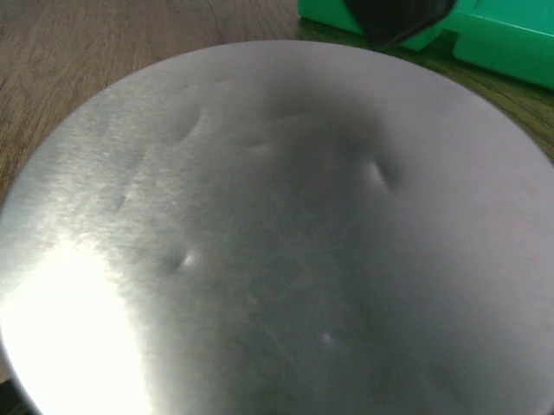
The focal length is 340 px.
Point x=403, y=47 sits 8.8in from the camera.
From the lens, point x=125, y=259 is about 1.7in away.
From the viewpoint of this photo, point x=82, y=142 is 2.2in away.
